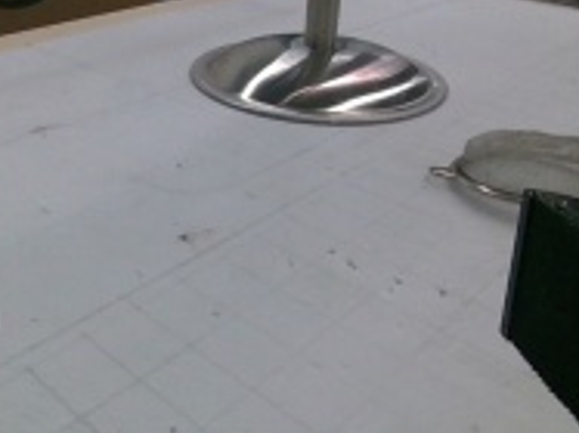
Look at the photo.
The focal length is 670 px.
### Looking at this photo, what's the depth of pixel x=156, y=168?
Roughly 290 mm from the viewpoint.

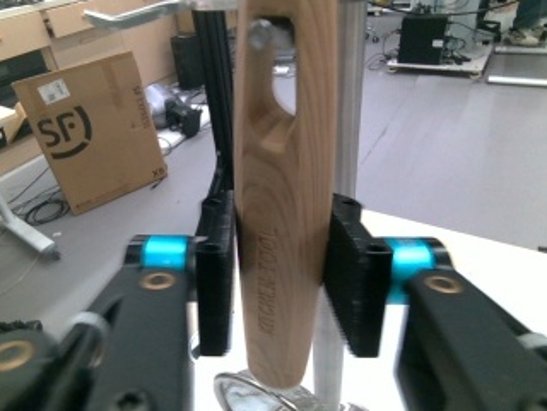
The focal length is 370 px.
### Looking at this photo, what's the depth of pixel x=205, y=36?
Roughly 1173 mm from the viewpoint.

